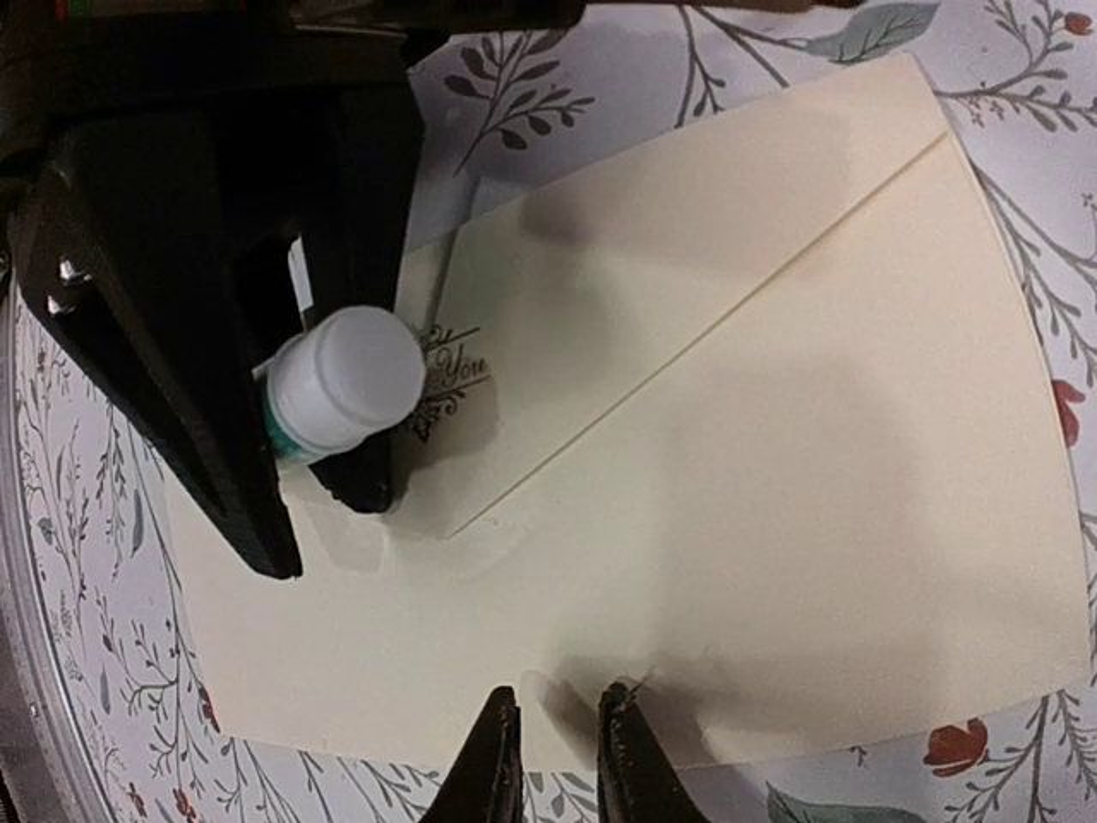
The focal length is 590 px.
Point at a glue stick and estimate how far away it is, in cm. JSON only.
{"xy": [347, 383], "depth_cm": 7.3}
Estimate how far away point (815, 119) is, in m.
0.09
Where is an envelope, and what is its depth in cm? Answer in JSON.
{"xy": [821, 515], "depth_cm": 8.3}
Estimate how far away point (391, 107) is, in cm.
8.9
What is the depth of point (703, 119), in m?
0.09
